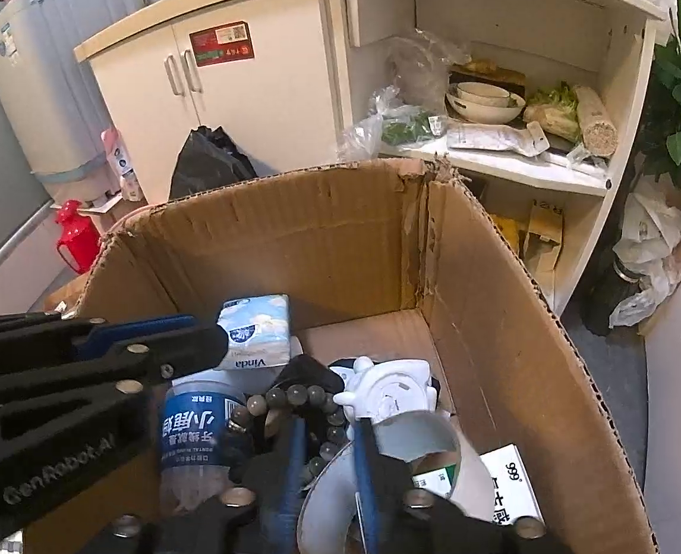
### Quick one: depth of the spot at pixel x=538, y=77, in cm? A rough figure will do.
71

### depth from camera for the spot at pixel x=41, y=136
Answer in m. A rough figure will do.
0.82

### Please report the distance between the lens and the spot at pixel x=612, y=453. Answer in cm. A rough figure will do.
9

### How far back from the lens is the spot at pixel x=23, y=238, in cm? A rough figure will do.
107

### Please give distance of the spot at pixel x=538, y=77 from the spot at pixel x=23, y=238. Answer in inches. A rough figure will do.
71

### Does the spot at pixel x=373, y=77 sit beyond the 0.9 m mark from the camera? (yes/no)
no

